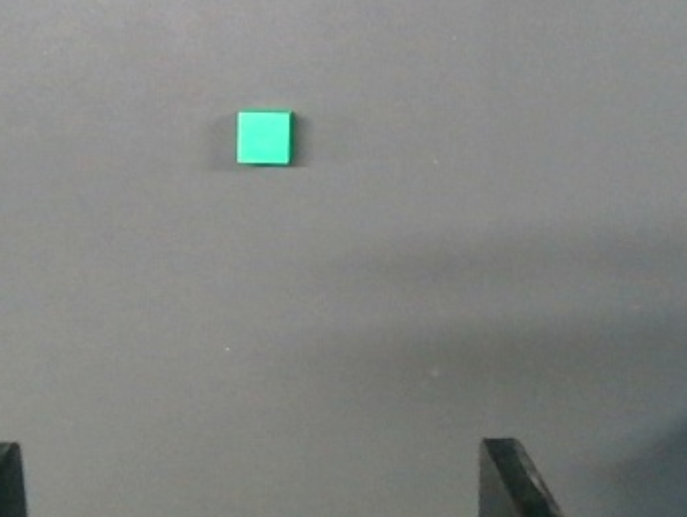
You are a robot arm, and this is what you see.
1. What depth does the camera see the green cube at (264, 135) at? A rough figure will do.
53 centimetres
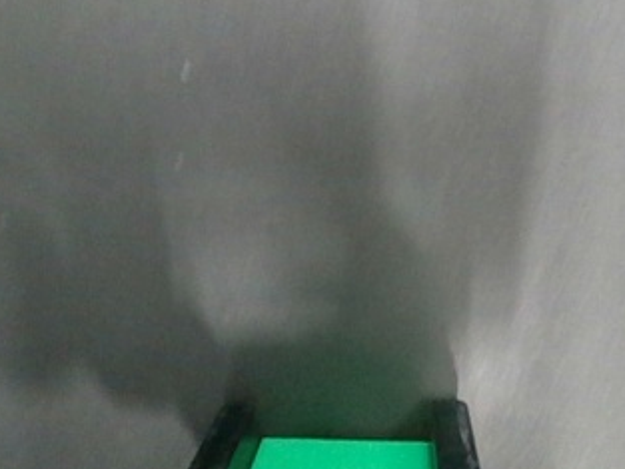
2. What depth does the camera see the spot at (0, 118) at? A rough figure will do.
14 centimetres
